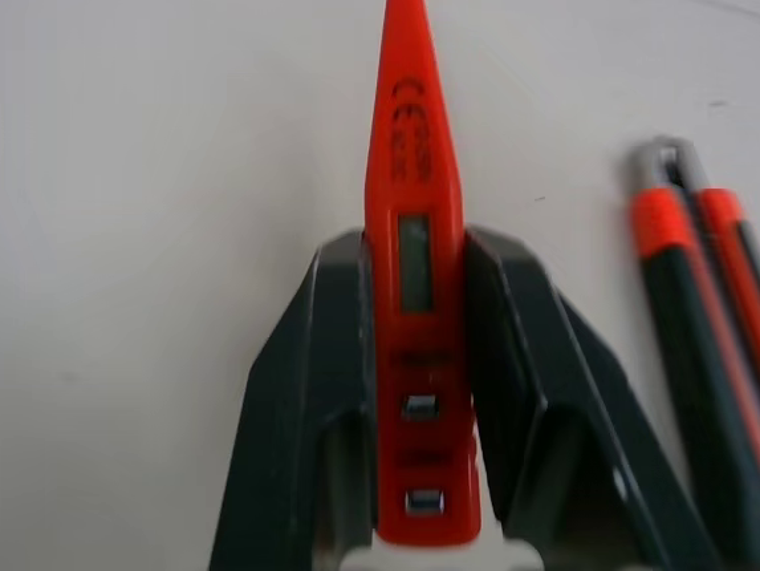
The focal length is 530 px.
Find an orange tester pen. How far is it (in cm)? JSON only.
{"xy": [419, 279], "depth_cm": 8.2}
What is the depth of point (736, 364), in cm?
12.9
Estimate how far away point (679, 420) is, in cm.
12.8
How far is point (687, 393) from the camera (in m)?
0.128
